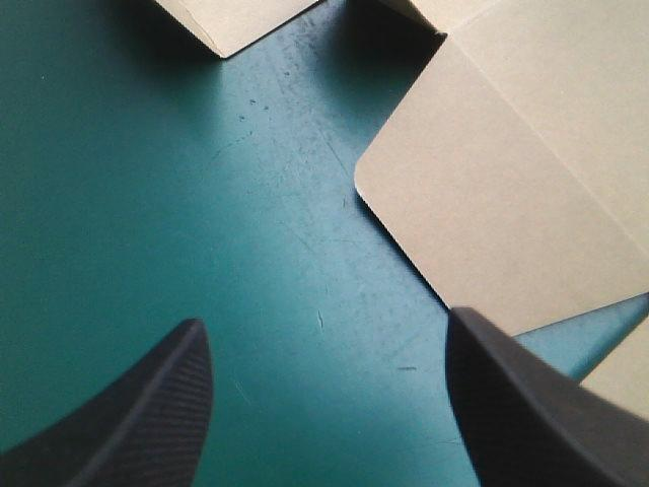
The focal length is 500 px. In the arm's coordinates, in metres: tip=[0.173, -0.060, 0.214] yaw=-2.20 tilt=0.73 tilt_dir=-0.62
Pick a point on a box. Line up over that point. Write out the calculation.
Box: at (527, 194)
Where the gripper would land: (330, 381)
Offset right in the picture ≈ 0.116 m
Offset up in the picture ≈ 0.098 m
Picture right, in the arm's axes = (cos(yaw), sin(yaw)) = (cos(-2.20), sin(-2.20)) = (-0.589, -0.808)
Picture up, in the arm's axes = (-sin(yaw), cos(yaw)) = (0.808, -0.589)
Move = offset right * picture right + offset up * picture up = 0.116 * (-0.589, -0.808) + 0.098 * (0.808, -0.589) = (0.011, -0.151) m
New position = tip + move = (0.173, -0.060) + (0.011, -0.151) = (0.184, -0.211) m
Length of the move = sqrt(0.011^2 + (-0.151)^2) = 0.151 m
Lined up to begin with (within 0.02 m)? 0.151 >= 0.02, so no
